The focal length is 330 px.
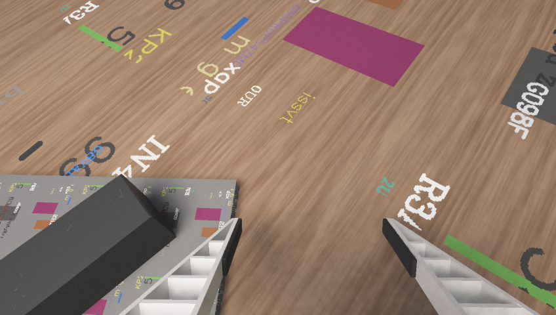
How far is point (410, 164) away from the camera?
0.202 m

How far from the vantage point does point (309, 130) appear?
224 millimetres

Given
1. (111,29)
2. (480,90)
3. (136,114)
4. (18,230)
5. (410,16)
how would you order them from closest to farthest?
(18,230), (480,90), (136,114), (410,16), (111,29)

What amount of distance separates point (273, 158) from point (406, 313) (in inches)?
4.49

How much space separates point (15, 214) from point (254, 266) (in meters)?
0.153

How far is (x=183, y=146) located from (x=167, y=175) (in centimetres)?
2.4

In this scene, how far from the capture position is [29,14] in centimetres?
33.5

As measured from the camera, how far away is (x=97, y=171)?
0.739 ft

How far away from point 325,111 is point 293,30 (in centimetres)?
9.1

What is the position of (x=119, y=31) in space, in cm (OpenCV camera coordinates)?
(-14.6, -11.6, 30.4)

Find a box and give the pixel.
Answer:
(83, 253)

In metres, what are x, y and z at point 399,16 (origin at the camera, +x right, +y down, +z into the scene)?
(0.101, -0.117, 0.272)

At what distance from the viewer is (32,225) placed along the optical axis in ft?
0.652

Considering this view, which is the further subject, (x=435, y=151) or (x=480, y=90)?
(x=480, y=90)

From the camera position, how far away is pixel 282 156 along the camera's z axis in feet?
0.706

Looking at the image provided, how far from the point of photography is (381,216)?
0.187 m

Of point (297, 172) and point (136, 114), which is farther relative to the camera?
point (136, 114)

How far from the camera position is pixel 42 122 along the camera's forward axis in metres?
0.255
